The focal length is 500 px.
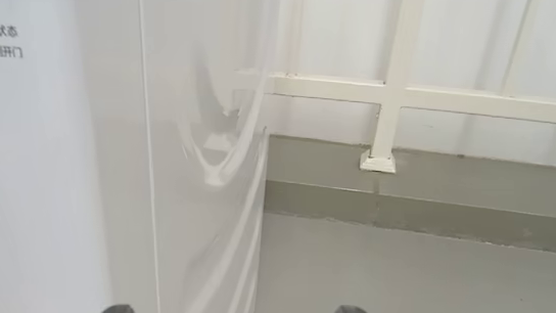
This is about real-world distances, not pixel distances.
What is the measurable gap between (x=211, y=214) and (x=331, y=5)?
90.1 cm

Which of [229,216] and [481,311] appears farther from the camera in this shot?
[481,311]

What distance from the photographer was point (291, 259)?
935 millimetres

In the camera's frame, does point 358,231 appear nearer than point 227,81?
No

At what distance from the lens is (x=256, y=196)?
62.0 cm

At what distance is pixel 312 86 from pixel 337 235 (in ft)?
1.134

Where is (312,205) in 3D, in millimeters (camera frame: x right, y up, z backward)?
(71, -105, -1093)

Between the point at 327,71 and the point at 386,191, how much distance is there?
32.3 cm

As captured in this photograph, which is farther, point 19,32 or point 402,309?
point 402,309

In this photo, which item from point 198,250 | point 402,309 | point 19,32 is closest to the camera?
point 19,32

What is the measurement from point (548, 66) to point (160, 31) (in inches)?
45.24

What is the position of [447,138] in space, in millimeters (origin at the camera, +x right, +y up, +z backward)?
(400, 34, -1297)

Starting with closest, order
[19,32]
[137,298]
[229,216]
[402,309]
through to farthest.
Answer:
1. [19,32]
2. [137,298]
3. [229,216]
4. [402,309]

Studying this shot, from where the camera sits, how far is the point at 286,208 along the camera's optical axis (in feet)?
3.609

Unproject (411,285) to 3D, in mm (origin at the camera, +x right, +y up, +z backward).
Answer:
(236, -228, -891)

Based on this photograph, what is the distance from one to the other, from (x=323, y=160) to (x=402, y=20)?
320mm

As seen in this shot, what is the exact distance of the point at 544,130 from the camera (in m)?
1.264

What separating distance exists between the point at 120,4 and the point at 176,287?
0.174 meters

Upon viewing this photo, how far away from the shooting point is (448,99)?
1.140m

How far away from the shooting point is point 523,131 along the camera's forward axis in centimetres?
127.3

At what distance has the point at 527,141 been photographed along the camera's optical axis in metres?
1.279

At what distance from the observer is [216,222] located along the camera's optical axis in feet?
1.304

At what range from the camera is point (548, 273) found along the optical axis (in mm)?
969
